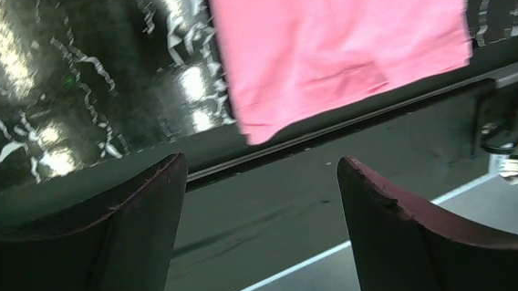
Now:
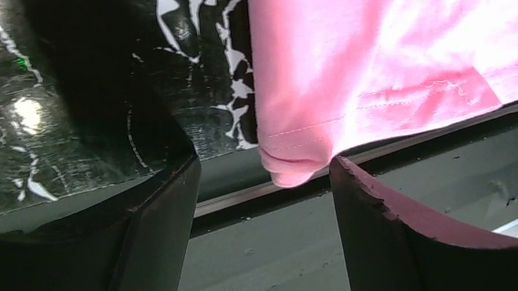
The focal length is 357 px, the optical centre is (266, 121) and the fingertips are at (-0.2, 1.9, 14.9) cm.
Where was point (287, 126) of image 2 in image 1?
[248, 103]
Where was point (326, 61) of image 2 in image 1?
[267, 64]
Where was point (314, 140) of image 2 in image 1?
[266, 110]
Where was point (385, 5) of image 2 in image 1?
[298, 28]
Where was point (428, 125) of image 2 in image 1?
[342, 98]
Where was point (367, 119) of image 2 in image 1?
[302, 98]
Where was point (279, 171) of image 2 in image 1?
[248, 132]
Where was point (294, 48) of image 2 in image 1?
[244, 58]
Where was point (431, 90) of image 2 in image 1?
[343, 77]
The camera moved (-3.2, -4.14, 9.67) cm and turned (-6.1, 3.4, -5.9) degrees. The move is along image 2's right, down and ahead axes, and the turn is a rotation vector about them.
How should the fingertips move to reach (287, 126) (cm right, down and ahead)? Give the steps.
Same point in image 1: (248, 103)
Lens distortion: small
Corrected for the turn = (248, 103) rotated by (6.1, -3.4, 5.9) degrees = (230, 62)
Parallax in y = 62 - 126 = -64 px
Pixels from centre = 62 - 121 = -59 px
Depth = (focal length × move down - pixels from centre × move ahead) / parallax = (357 × (-4.14) - (-59) × 9.67) / (-64) = (-1477.98 - (-570.53)) / (-64) = -907.45 / (-64) = 14.2 cm
Right of the camera = (x - centre x) × depth / focal length = (287 - 266) × 14.2 / 357 = 0.8 cm
Down from the camera = (y - centre y) × depth / focal length = (126 - 121) × 14.2 / 357 = 0.2 cm
From the fingertips = (right, down, depth) - fingertips = (0.8, 0.2, 14.2) - (-0.2, 1.9, 14.9) = (1.0, -1.7, -0.7) cm
Would closing now pinch that exact spot? maybe
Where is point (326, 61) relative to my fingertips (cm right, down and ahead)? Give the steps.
Same point in image 1: (267, 64)
Lens distortion: small
Corrected for the turn = (267, 64) rotated by (6.1, -3.4, 5.9) degrees = (254, 23)
Parallax in x = 254 - 326 = -72 px
Pixels from centre = 254 - 266 = -12 px
Depth = (focal length × move right - pixels from centre × move ahead) / parallax = (357 × (-3.2) - (-12) × 9.67) / (-72) = (-1142.4 - (-116.04)) / (-72) = -1026.36 / (-72) = 14.3 cm
Right of the camera = (x - centre x) × depth / focal length = (326 - 266) × 14.3 / 357 = 2.4 cm
Down from the camera = (y - centre y) × depth / focal length = (61 - 121) × 14.3 / 357 = -2.4 cm
From the fingertips = (right, down, depth) - fingertips = (2.4, -2.4, 14.3) - (-0.2, 1.9, 14.9) = (2.6, -4.3, -0.6) cm
Would closing now pinch that exact spot? no
